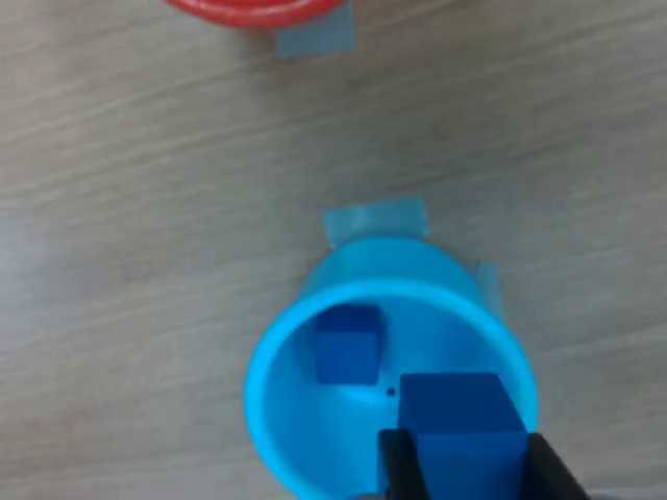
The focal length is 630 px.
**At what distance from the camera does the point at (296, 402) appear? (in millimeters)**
The camera is 257 millimeters from the point at (296, 402).

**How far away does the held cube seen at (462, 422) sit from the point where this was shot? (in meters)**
I'd say 0.143 meters.

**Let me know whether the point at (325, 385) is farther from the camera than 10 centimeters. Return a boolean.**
true

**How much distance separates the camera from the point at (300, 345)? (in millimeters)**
Roughly 267 millimeters.

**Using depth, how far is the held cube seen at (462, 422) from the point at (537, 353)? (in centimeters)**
Looks like 15.7 centimeters.

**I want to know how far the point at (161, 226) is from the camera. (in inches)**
About 11.2 inches.

